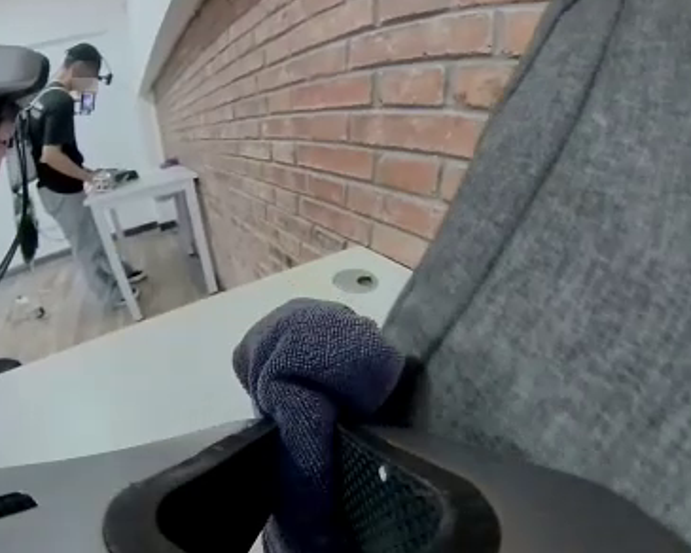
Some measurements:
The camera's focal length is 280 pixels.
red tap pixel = not in this picture
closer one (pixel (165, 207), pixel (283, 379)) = pixel (283, 379)
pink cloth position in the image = not in this picture
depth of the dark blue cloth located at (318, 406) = 9.6 cm
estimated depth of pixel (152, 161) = 239.8 cm
